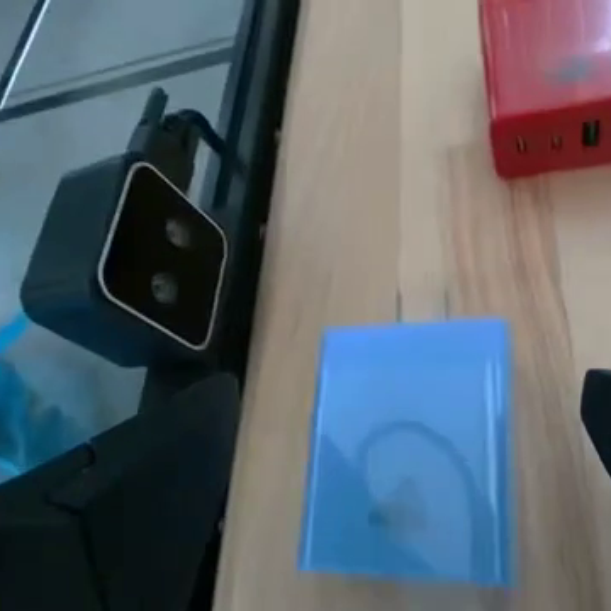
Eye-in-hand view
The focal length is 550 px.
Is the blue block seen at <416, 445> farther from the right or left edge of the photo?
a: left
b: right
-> a
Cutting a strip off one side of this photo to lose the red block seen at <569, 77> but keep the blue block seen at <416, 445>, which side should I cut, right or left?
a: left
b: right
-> b
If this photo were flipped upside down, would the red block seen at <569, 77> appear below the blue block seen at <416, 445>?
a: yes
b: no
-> a
